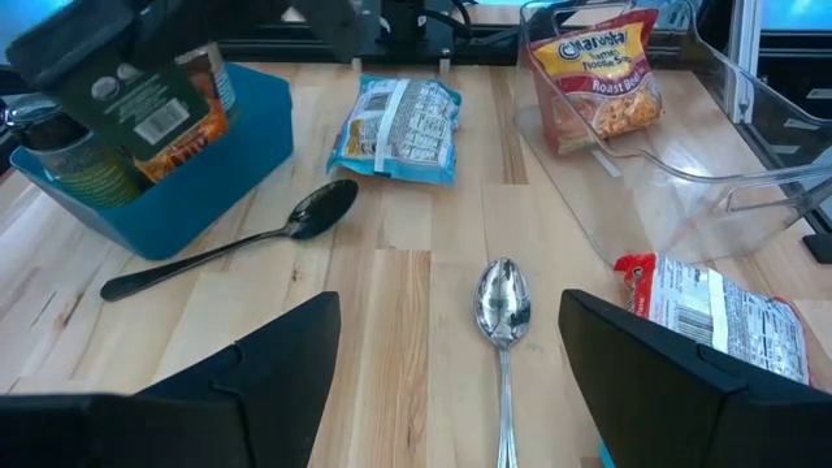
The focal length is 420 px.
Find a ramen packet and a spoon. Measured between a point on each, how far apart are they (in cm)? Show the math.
Ramen packet: at (394, 143), depth ≈ 36.7 cm
Spoon: at (321, 208), depth ≈ 33.2 cm
Gap across the image ≈ 8.1 cm
Depth gap = 36.7 - 33.2 = 3.5 cm
Total distance = √(gap across the image² + depth gap²) = √(8.1² + 3.5²) = 8.8 cm
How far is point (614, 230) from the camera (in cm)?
34.4
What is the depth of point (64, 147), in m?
0.284
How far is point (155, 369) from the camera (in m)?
0.271
